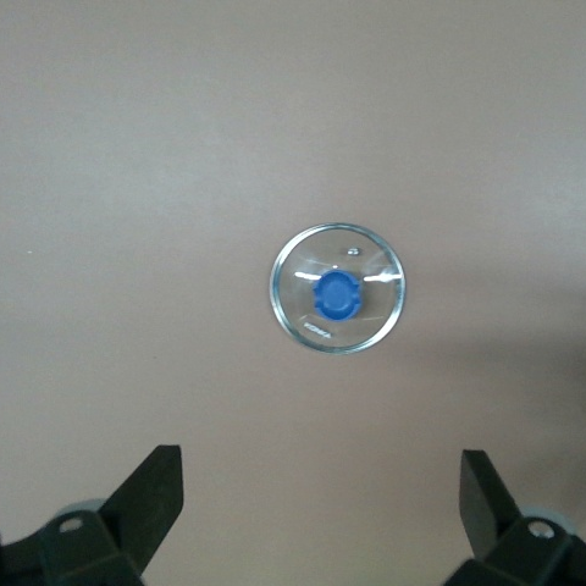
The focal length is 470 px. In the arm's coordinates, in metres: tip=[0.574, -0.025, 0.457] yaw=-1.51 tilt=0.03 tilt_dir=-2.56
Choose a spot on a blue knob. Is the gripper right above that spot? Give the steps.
Blue knob: pixel (338, 289)
Going straight down, the gripper lands at: (338, 310)
Offset right in the picture ≈ 0.002 m
Offset up in the picture ≈ 0.025 m
Picture right, in the arm's axes = (cos(yaw), sin(yaw)) = (cos(-1.51), sin(-1.51)) = (0.061, -0.998)
Picture up, in the arm's axes = (-sin(yaw), cos(yaw)) = (0.998, 0.061)
Move = offset right * picture right + offset up * picture up = 0.002 * (0.061, -0.998) + 0.025 * (0.998, 0.061) = (0.025, 0.000) m
New position = tip + move = (0.574, -0.025) + (0.025, 0.000) = (0.599, -0.025) m
Length of the move = sqrt(0.025^2 + 0.000^2) = 0.025 m
Lined up (within 0.02 m)? 0.025 >= 0.02, so no
